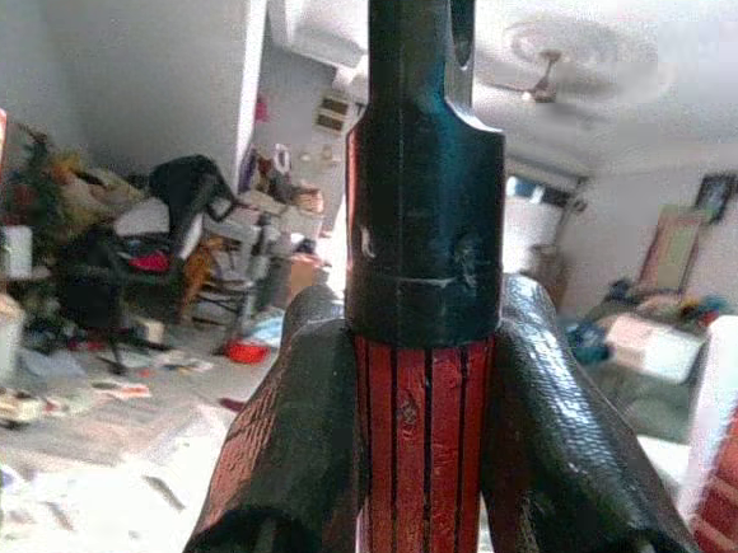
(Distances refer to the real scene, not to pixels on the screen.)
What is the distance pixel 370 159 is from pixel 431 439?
3.9 cm

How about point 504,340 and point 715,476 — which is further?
point 715,476

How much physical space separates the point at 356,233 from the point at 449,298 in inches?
0.61

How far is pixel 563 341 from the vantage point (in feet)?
0.264

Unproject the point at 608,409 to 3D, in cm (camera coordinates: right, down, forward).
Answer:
(3.0, 1.7, 6.4)

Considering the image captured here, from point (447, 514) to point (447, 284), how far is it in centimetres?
3.6

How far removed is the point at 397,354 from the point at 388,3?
44 millimetres

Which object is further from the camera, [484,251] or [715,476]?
[715,476]

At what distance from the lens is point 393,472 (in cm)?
7.7

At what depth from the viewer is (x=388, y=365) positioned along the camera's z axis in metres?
0.072

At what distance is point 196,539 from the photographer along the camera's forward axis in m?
0.061

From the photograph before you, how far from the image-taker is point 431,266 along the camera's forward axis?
0.220ft

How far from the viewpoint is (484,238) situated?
6.7 cm

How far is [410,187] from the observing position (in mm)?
68

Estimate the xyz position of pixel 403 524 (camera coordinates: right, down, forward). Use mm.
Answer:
(5, 38, 79)

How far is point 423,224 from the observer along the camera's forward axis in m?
0.067

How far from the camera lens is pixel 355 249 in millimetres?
72

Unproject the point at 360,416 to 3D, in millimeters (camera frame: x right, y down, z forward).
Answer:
(-1, 20, 74)

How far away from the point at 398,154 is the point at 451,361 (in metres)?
0.028
